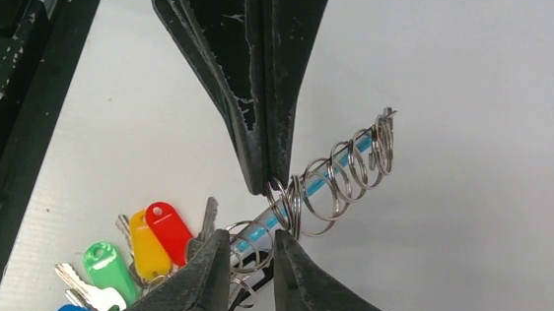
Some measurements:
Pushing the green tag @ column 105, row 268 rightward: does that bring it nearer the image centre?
Yes.
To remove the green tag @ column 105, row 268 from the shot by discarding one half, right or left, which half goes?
Left.
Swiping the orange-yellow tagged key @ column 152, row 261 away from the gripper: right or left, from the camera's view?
Left.
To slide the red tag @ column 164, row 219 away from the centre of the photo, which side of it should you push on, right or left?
Right.
